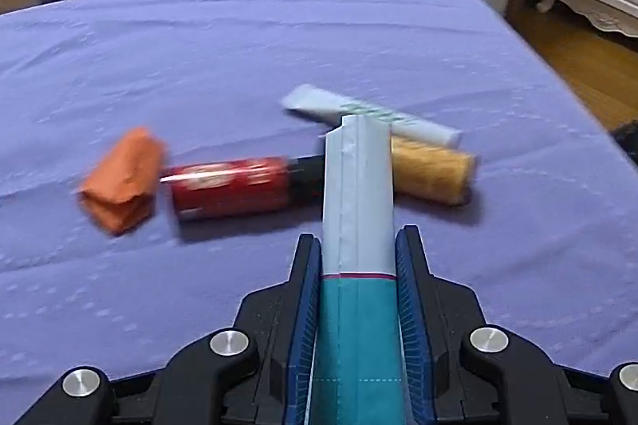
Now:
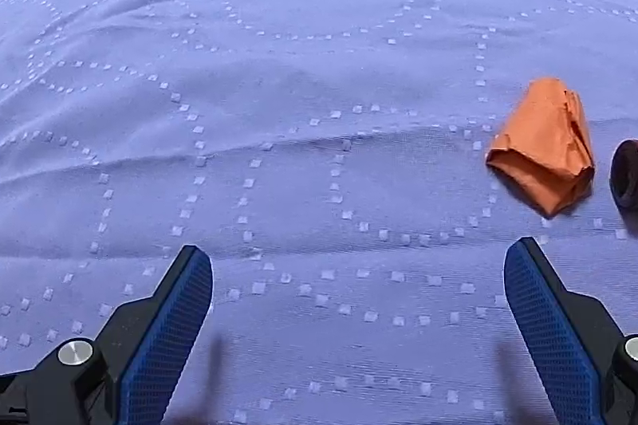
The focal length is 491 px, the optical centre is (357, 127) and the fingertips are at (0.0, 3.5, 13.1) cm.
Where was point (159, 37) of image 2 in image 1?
out of view
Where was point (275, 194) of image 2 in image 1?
out of view
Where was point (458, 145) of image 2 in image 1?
[64, 192]
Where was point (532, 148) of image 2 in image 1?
[99, 187]
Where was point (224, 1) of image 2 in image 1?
out of view
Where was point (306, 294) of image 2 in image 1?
out of view
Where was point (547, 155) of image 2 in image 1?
[107, 191]
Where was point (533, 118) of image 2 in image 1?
[108, 164]
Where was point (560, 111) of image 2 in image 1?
[127, 155]
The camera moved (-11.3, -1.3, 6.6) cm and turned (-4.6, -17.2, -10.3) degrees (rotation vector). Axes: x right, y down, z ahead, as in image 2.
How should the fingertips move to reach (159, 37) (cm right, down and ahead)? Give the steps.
Match in image 1: out of view, so can't triangulate
Depth by eye ≈ 22.6 cm
Right of the camera ≈ -9.8 cm
Down from the camera ≈ -4.5 cm
Offset = (right, down, depth) − fingertips = (-9.8, -4.5, 22.6) − (0.0, 3.5, 13.1) = (-9.8, -8.0, 9.5) cm
Would the fingertips close on that exact spot? no
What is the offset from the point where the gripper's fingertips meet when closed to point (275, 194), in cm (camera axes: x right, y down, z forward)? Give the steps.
Match in image 1: out of view, so can't triangulate
Depth by eye ≈ 16.1 cm
Right of the camera = (x − centre x) × depth ÷ focal length = (275 − 357) × 16.1 ÷ 491 = -2.7 cm
Down from the camera = (y − centre y) × depth ÷ focal length = (194 − 127) × 16.1 ÷ 491 = 2.2 cm
Offset = (right, down, depth) − fingertips = (-2.7, 2.2, 16.1) − (0.0, 3.5, 13.1) = (-2.7, -1.3, 3.0) cm
Would the fingertips close on that exact spot? no
